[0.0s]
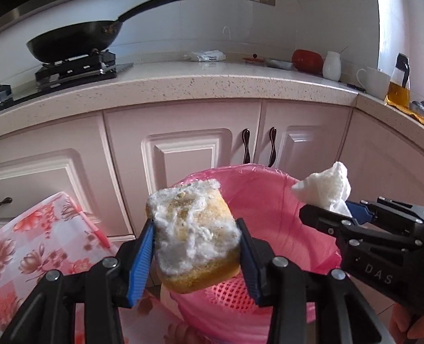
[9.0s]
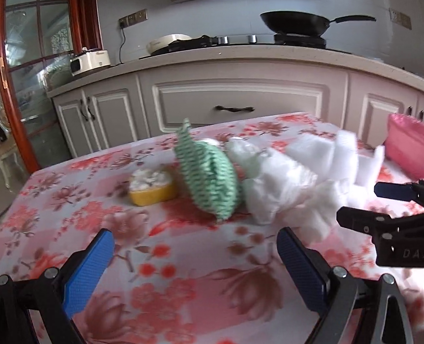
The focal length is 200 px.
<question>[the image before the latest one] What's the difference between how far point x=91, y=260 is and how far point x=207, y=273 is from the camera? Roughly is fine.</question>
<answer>5 inches</answer>
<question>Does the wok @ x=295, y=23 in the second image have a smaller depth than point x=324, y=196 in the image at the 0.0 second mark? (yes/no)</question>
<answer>no</answer>
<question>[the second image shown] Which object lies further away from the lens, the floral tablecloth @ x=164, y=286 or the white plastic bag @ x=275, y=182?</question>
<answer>the white plastic bag</answer>
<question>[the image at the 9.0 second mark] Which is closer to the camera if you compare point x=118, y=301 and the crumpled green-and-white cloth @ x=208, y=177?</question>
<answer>point x=118, y=301</answer>
